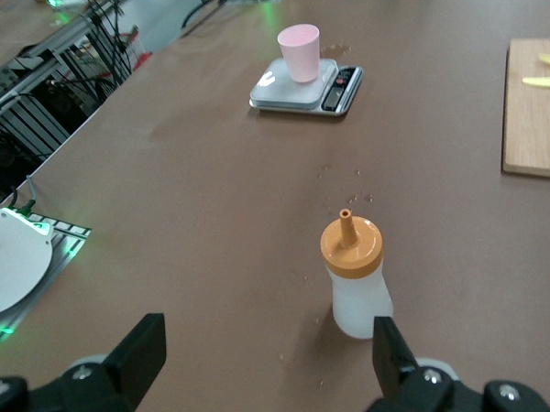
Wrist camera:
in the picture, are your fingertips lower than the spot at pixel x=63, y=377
Nope.

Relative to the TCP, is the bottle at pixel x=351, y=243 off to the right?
yep

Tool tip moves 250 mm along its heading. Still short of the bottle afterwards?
nope

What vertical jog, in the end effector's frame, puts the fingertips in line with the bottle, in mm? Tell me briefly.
You need 3 mm up.

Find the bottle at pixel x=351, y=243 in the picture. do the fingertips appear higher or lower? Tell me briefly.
The fingertips are lower in the picture.

